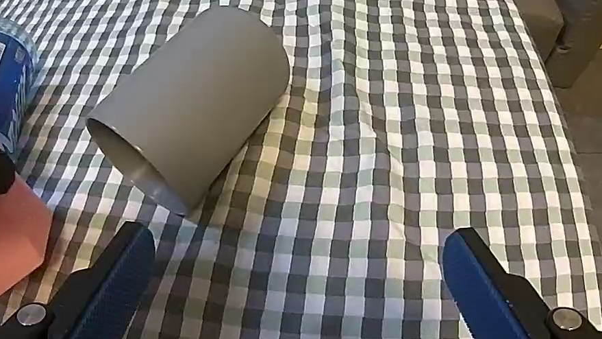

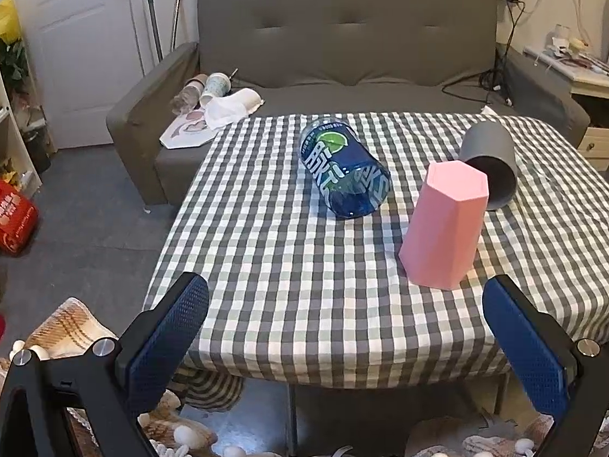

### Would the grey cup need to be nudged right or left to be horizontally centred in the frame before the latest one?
right

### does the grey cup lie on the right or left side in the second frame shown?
right

